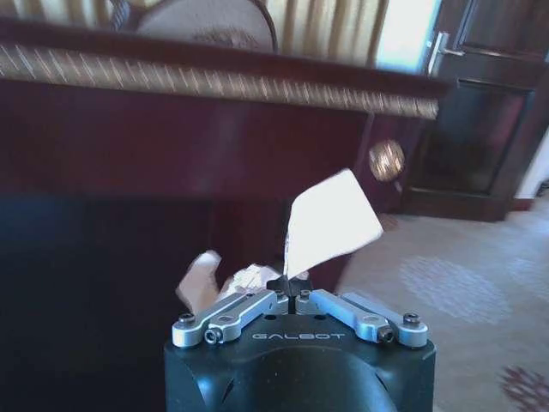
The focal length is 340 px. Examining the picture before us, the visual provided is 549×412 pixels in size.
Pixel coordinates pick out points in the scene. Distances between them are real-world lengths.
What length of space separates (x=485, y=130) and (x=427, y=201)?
49.8 centimetres

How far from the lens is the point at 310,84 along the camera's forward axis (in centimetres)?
32.4

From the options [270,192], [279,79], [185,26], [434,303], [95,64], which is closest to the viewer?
[95,64]

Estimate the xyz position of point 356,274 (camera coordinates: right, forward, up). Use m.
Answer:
(0.362, 1.426, -0.280)

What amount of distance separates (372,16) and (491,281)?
1969 millimetres

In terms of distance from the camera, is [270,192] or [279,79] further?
[270,192]

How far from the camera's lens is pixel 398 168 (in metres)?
0.40

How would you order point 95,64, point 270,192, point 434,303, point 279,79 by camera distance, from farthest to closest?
1. point 434,303
2. point 270,192
3. point 279,79
4. point 95,64

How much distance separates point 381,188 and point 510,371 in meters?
1.05

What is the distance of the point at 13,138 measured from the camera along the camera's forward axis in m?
0.28

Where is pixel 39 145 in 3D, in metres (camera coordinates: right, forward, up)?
(-0.199, 0.286, 0.054)

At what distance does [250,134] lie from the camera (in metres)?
0.33

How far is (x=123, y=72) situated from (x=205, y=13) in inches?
62.49

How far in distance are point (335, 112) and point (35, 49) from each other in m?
0.26

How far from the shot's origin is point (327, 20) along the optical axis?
2.36 metres

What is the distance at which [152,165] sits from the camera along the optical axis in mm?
320

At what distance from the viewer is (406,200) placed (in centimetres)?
201.6

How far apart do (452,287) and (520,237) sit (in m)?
0.93

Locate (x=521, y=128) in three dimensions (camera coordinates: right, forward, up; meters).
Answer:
(1.425, 1.892, 0.455)

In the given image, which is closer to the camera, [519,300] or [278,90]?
[278,90]

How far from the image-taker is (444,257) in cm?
165.1

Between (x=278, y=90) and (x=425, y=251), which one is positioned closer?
(x=278, y=90)

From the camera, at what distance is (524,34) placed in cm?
167.8
